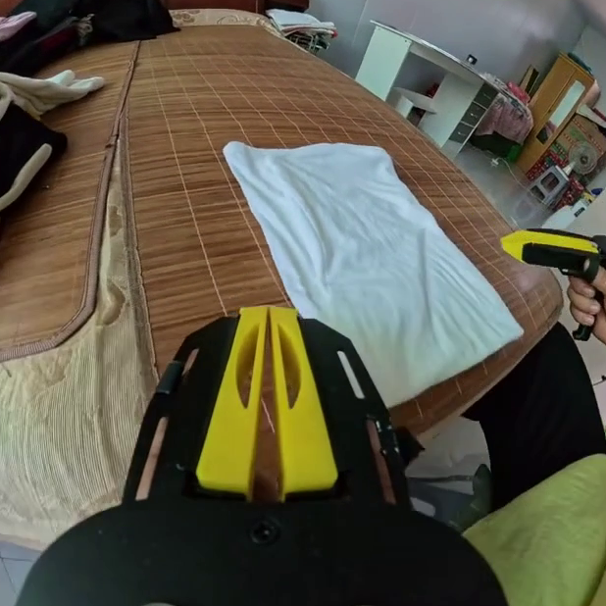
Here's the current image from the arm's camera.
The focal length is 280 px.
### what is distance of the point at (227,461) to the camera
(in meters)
0.060 meters

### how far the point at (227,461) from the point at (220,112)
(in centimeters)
56.0 centimeters

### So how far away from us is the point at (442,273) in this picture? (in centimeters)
32.6 centimeters

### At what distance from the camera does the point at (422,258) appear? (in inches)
13.1 inches

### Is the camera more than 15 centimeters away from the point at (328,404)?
no

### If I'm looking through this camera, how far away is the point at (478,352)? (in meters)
0.266 meters

